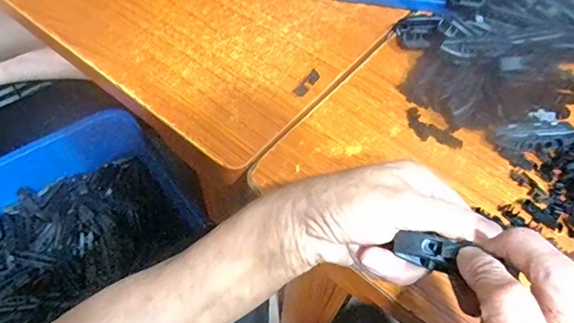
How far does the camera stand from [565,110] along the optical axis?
0.427 m

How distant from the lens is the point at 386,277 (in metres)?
0.259

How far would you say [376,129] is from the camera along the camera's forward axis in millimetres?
405

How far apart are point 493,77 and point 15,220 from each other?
0.763m

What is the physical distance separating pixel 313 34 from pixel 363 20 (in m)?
0.063

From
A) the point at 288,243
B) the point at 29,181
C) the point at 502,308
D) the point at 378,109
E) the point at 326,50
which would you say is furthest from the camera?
the point at 29,181

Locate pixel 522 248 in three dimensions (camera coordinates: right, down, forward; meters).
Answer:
(0.114, 0.042, 0.215)

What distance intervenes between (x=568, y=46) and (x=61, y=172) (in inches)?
31.05

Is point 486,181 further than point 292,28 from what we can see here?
No

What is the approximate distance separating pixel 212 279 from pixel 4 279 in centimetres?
60.2

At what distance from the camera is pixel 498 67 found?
1.369 feet

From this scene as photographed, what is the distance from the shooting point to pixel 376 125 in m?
0.408

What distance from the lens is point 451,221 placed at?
10.00 inches

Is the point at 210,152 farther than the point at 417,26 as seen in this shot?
No

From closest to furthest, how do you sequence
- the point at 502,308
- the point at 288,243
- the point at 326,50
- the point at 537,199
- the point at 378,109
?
the point at 502,308 → the point at 288,243 → the point at 537,199 → the point at 378,109 → the point at 326,50

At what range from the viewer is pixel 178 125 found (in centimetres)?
40.2

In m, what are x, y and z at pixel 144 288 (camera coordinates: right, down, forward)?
(-0.093, 0.083, 0.289)

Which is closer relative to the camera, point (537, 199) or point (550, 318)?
point (550, 318)

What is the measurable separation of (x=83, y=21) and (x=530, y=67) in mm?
462

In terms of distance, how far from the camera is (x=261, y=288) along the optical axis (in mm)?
287

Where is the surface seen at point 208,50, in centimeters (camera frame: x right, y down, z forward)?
(-8.2, -11.6, 46.1)

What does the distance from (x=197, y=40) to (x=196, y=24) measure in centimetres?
2.7

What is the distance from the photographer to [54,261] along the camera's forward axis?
725mm
